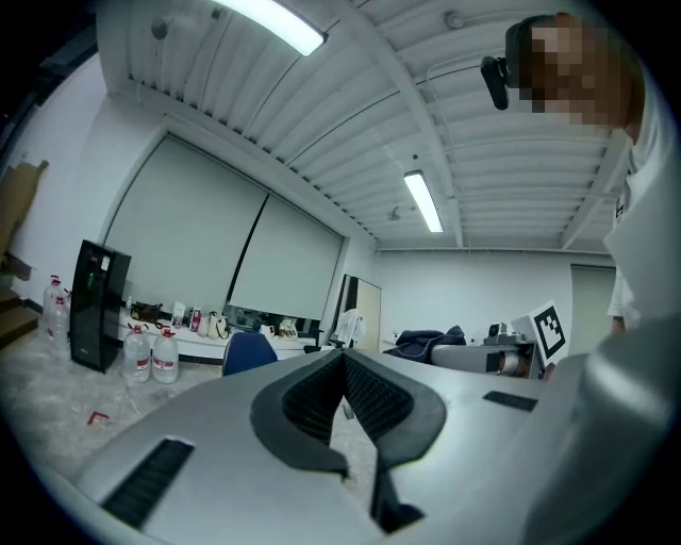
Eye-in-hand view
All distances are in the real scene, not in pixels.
### Calculate the distance from the spot at (424, 157) to the spot at (330, 334). Use a full sentence.
The distance from the spot at (424, 157) to the spot at (330, 334) is 10.6 feet.

### whats closer to the camera the spot at (372, 296) or the spot at (420, 201)
Use a full sentence.
Between the spot at (420, 201) and the spot at (372, 296), the nearer to the camera turns out to be the spot at (420, 201).

### How far apart, point to point, are the spot at (460, 296) and the spot at (322, 200)? Use a full sentence.
The distance from the spot at (460, 296) to the spot at (322, 200) is 10.3 feet.

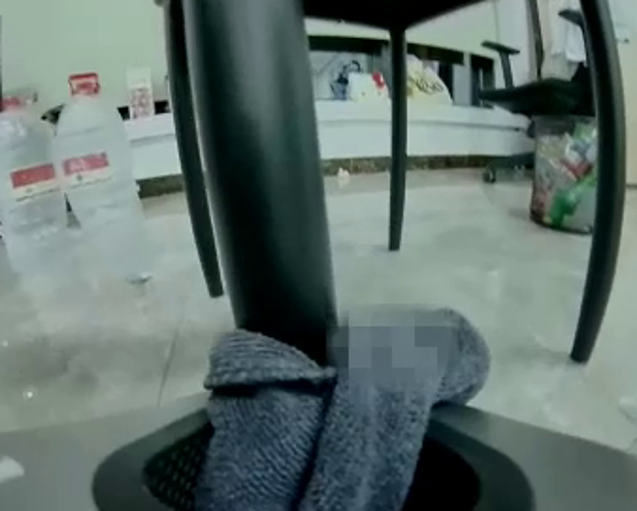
### Calculate the distance from the spot at (443, 72) to the spot at (347, 114). Use a full sentence.
The distance from the spot at (443, 72) to the spot at (347, 114) is 3.8 feet.

### whats closer to the camera the spot at (132, 366) or the spot at (526, 272)
Use a full sentence.
Between the spot at (526, 272) and the spot at (132, 366), the nearer to the camera turns out to be the spot at (132, 366).

### How far apart, point to point, are the spot at (411, 289) and the spot at (500, 240)? Use a full sentence.
The distance from the spot at (411, 289) to the spot at (500, 240) is 1.0 feet.

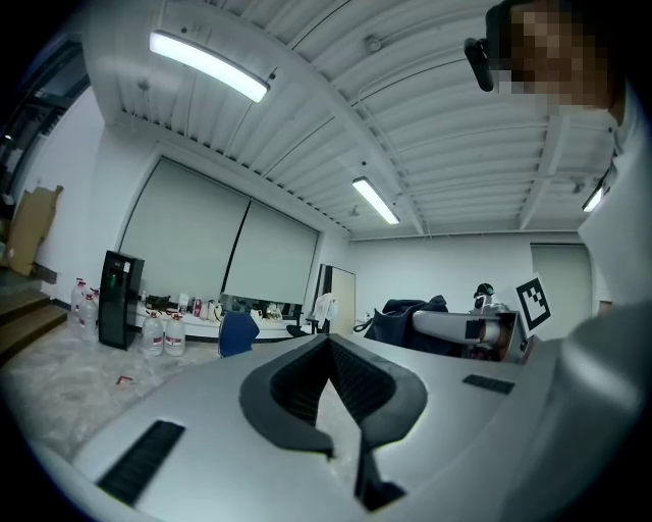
### Calculate the distance from the spot at (344, 311) to the spot at (355, 301). Use a full sentence.
The distance from the spot at (344, 311) to the spot at (355, 301) is 1.6 feet.

### whats closer to the camera the spot at (365, 288) or the spot at (340, 192)
Use a full sentence.
Between the spot at (340, 192) and the spot at (365, 288), the nearer to the camera turns out to be the spot at (340, 192).

### How far apart, point to point, are the spot at (365, 288) and the spot at (364, 232)? Use a full sentence.
The distance from the spot at (365, 288) to the spot at (364, 232) is 5.0 feet.

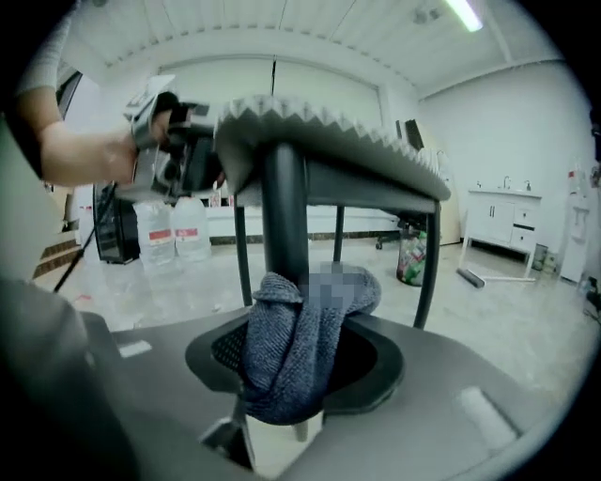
### Calculate the distance from the spot at (223, 238) to the spot at (193, 288). Use a full sentence.
The distance from the spot at (223, 238) to the spot at (193, 288) is 3.0 feet.

### whats closer to the camera the spot at (417, 295) or the spot at (353, 248)
Use a full sentence.
Between the spot at (353, 248) and the spot at (417, 295), the nearer to the camera turns out to be the spot at (417, 295).

### How far apart, point to point, are the spot at (192, 147) and the spot at (353, 248)? Use a full sentence.
The distance from the spot at (192, 147) to the spot at (353, 248) is 4.7 feet.

